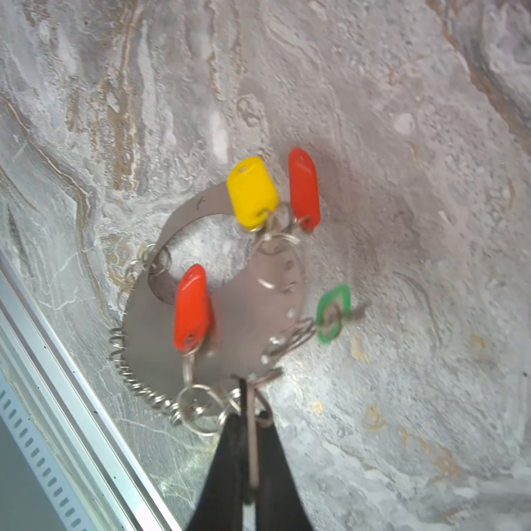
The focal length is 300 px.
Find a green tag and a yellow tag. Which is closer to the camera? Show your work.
Green tag: pixel (329, 328), depth ≈ 18.8 cm
Yellow tag: pixel (252, 192), depth ≈ 14.0 cm
Comparison: 14.0 < 18.8
Closer to the camera: yellow tag
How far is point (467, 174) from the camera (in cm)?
15.9
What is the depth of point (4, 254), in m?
0.29
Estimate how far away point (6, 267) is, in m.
0.29
